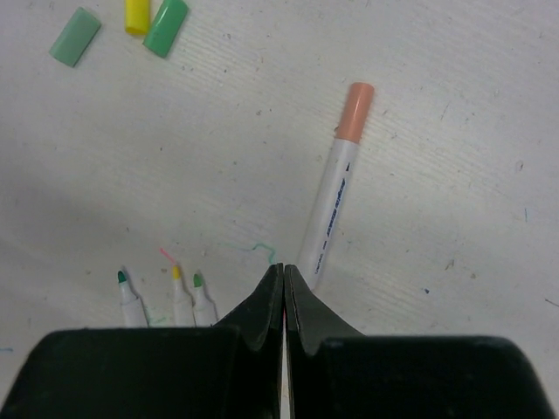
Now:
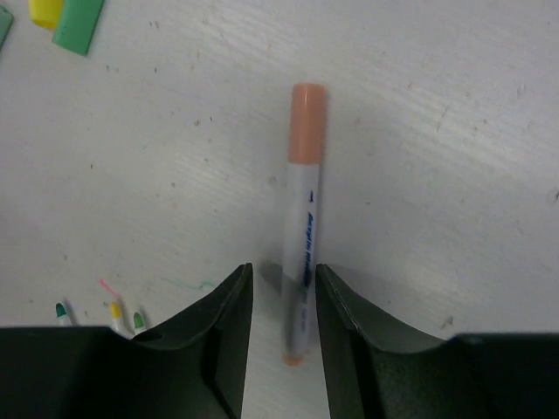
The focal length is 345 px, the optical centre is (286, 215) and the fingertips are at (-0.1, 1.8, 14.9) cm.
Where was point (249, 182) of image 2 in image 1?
[299, 159]
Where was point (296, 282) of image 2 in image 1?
[323, 232]
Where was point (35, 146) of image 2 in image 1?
[108, 131]
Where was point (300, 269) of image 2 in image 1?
[327, 222]
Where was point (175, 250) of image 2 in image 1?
[233, 218]
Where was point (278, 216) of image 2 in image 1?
[320, 185]
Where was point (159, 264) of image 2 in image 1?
[217, 231]
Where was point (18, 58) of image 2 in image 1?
[102, 57]
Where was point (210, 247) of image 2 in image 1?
[263, 214]
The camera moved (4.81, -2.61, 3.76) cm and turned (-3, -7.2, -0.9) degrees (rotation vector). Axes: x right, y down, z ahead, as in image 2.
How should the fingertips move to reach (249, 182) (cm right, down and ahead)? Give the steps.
Match in image 1: (299, 159)
Lens distortion: small
With the camera's turn undone = (299, 159) rotated by (3, 7.2, 0.9) degrees = (344, 140)
Shift in x = 344 - 249 = 95 px
Pixels from centre = 344 - 286 = 58 px
Depth = (focal length * move right - pixels from centre * move ahead) / shift = (345 * 4.81 - 58 * 3.76) / 95 = (1659.45 - 218.08) / 95 = 1441.37 / 95 = 15.2 cm
Right of the camera = (x - centre x) * depth / focal length = (249 - 286) * 15.2 / 345 = -1.6 cm
Down from the camera = (y - centre y) * depth / focal length = (182 - 215) * 15.2 / 345 = -1.5 cm
Offset = (right, down, depth) - fingertips = (-1.6, -1.5, 15.2) - (-0.1, 1.8, 14.9) = (-1.5, -3.3, 0.3) cm
If I closed now, would that point be between the fingertips? no
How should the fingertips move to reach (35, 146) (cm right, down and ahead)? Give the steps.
Match in image 1: (108, 131)
Lens distortion: small
With the camera's turn undone = (108, 131) rotated by (3, 7.2, 0.9) degrees = (159, 114)
Shift in x = 159 - 35 = 124 px
Pixels from centre = 159 - 286 = -127 px
Depth = (focal length * move right - pixels from centre * move ahead) / shift = (345 * 4.81 - (-127) * 3.76) / 124 = (1659.45 - (-477.52)) / 124 = 2136.97 / 124 = 17.2 cm
Right of the camera: about -12.7 cm
Down from the camera: about -3.5 cm
Offset = (right, down, depth) - fingertips = (-12.7, -3.5, 17.2) - (-0.1, 1.8, 14.9) = (-12.6, -5.3, 2.3) cm
If I closed now, would that point be between the fingertips? no
